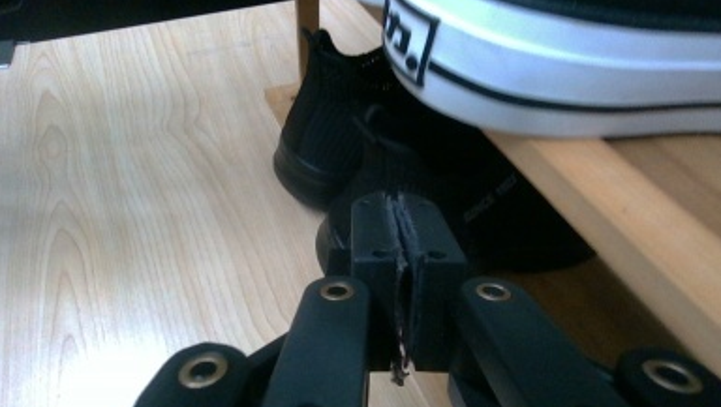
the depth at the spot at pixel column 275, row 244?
It's roughly 31 centimeters from the lens.
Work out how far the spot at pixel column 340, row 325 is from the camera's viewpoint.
About 6 centimeters.
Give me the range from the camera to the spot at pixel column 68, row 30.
49 centimeters or so.
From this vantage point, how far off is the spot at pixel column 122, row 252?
The camera is 29 centimeters from the spot at pixel column 122, row 252.
